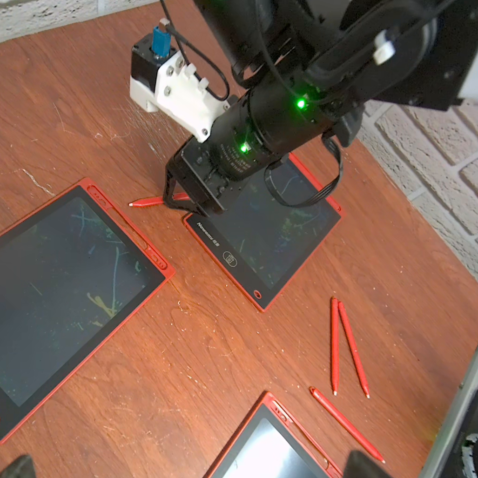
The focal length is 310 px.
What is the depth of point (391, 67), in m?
0.181
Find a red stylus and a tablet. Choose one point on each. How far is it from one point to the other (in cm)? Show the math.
Red stylus: pixel (316, 393), depth: about 35.8 cm
Tablet: pixel (2, 325), depth: about 28.4 cm
Gap in the image plane: about 32.4 cm
Depth gap = 35.8 - 28.4 = 7.4 cm
Total distance = sqrt(gap in the image plane^2 + depth gap^2) = sqrt(32.4^2 + 7.4^2) = 33.2 cm
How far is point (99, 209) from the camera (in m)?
0.346
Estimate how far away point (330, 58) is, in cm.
19.5
